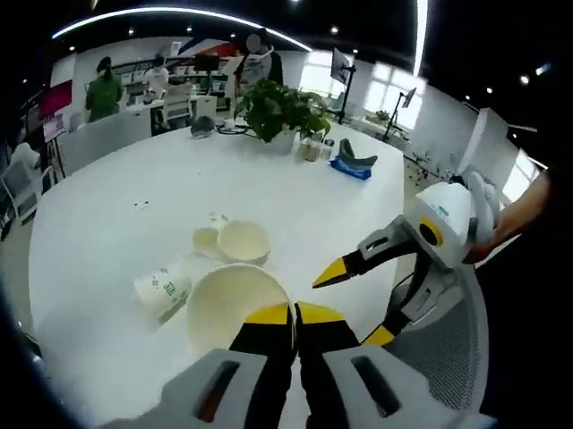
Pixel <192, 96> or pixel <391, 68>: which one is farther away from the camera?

Pixel <391, 68>

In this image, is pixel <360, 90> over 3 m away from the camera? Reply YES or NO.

YES

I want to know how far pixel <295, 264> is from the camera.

Roughly 0.36 m

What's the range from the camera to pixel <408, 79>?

Roughly 3.47 m

